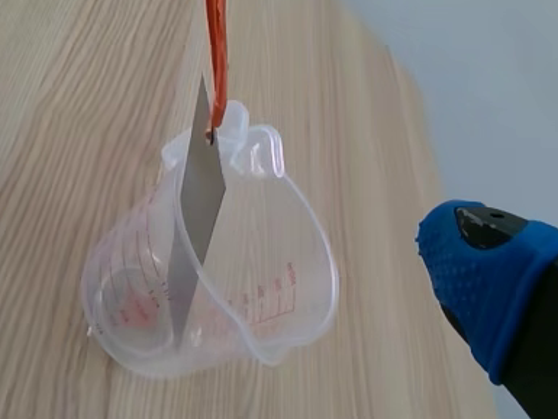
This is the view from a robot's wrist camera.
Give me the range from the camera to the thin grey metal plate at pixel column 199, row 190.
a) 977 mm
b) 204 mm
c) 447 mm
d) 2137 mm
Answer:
b
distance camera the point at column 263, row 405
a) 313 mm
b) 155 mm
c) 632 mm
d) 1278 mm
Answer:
a
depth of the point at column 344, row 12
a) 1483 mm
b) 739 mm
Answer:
b
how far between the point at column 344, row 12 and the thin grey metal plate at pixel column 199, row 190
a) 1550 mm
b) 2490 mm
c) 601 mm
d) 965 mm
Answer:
c
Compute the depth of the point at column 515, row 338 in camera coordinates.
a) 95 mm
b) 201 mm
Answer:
a
